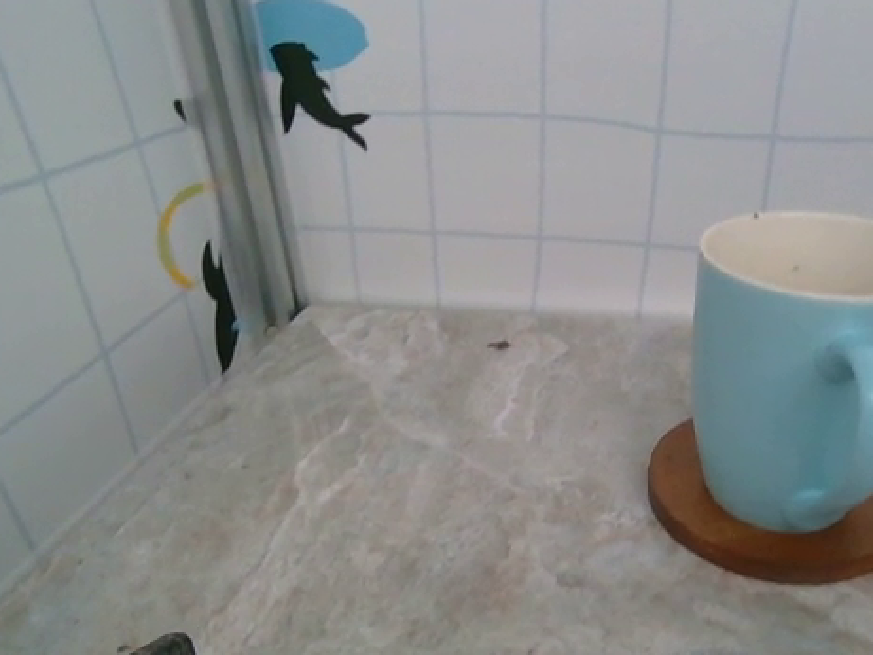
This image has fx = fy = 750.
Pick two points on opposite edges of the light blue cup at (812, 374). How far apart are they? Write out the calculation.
Physical size ≈ 12.2 cm
Edges: (797, 533), (829, 214)
Size in pixels = √((829 − 797)² + (533 − 214)²) = 321 px
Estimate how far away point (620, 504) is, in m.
0.321
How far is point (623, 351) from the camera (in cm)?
44.1
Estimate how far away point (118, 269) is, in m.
0.400
